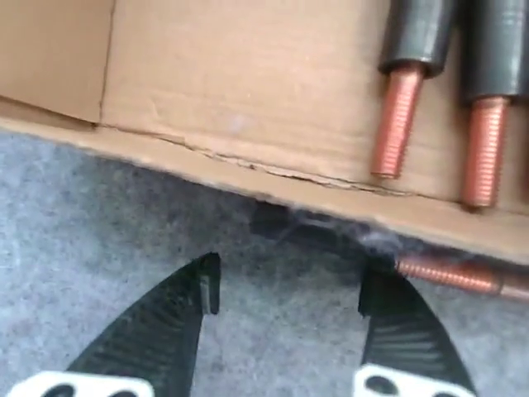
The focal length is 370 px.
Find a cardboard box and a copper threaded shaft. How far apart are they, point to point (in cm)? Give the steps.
Cardboard box: pixel (250, 98), depth: about 13.3 cm
Copper threaded shaft: pixel (407, 78), depth: about 11.6 cm
Difference across the image: about 4.9 cm
Depth difference = 13.3 - 11.6 = 1.7 cm
Total distance = sqrt(difference across the image^2 + depth difference^2) = sqrt(4.9^2 + 1.7^2) = 5.2 cm
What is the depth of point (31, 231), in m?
0.151
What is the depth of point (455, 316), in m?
0.121
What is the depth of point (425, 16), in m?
0.108
